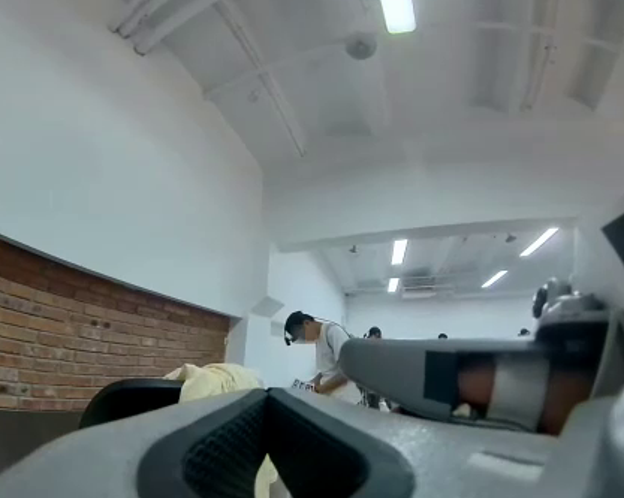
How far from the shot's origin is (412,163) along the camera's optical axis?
2052 mm

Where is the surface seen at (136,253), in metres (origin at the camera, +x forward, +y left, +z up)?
(0.949, 0.891, 0.002)

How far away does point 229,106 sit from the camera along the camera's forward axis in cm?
177.7

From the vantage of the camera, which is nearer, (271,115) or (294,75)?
(294,75)

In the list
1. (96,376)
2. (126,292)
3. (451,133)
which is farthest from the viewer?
(451,133)

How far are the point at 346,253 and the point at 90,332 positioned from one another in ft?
13.192

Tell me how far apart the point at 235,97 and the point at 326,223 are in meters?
1.354

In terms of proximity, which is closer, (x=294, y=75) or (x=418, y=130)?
(x=294, y=75)

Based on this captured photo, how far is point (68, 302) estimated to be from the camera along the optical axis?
0.637 m

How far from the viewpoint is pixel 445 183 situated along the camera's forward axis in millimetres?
1910

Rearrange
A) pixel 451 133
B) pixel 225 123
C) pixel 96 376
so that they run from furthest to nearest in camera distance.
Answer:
pixel 451 133, pixel 225 123, pixel 96 376

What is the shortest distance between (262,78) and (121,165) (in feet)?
4.240

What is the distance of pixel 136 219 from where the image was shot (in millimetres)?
967

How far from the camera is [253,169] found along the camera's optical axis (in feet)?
7.483

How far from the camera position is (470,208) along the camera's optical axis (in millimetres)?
1776

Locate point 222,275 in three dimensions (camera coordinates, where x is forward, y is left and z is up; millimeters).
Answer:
(1616, 681, -197)

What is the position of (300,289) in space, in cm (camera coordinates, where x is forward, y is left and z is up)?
(299.4, 15.4, -54.0)

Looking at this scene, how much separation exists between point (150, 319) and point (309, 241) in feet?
4.735

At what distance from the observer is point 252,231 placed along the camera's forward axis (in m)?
2.114

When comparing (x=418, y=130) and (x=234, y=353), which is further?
(x=418, y=130)

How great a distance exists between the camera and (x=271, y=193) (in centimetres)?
235.8

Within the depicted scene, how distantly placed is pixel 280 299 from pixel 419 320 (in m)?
5.047

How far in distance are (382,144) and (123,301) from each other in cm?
251.1
